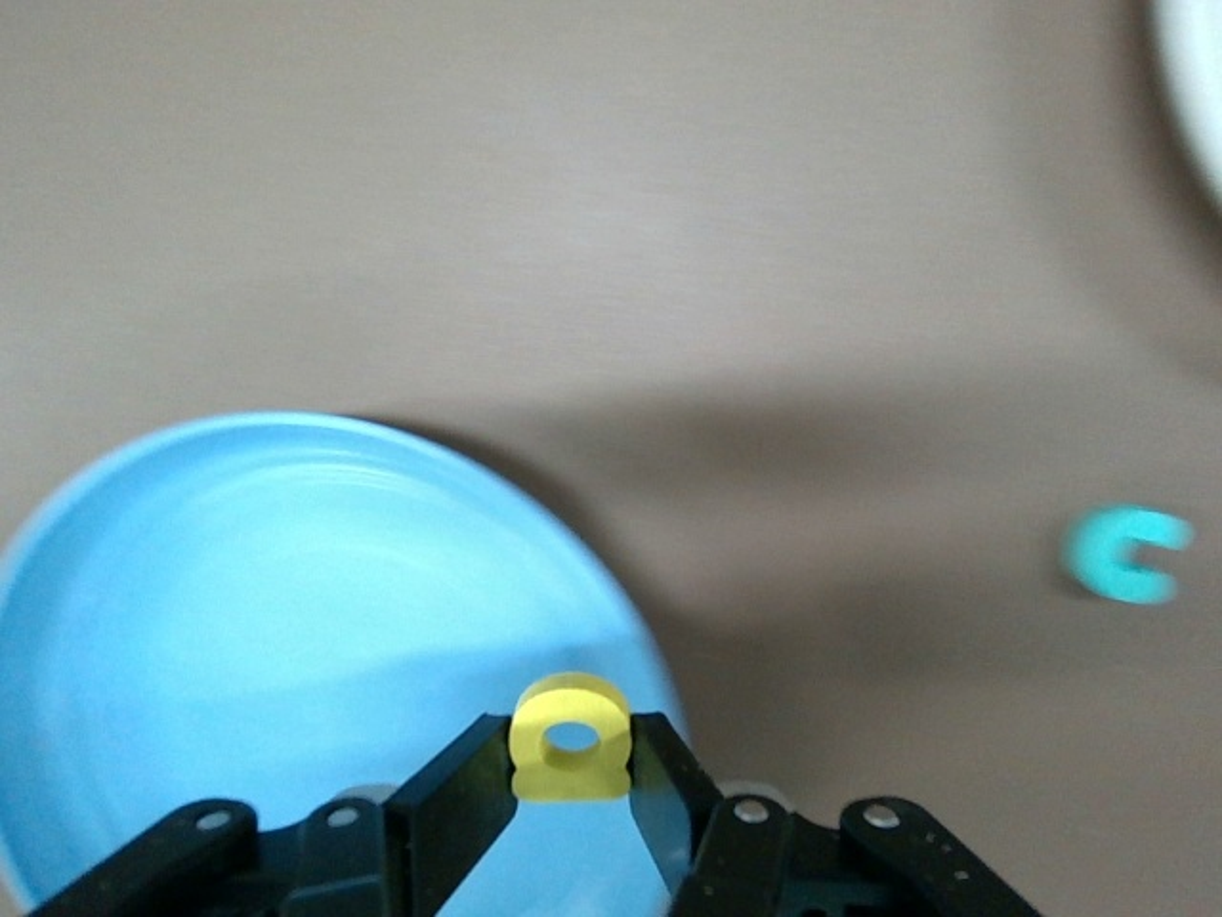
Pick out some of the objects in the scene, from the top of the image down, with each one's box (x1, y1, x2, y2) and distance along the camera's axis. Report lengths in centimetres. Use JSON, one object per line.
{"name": "blue plate", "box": [0, 413, 680, 917], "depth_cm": 20.4}
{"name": "teal letter c", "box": [1062, 506, 1193, 604], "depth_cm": 18.9}

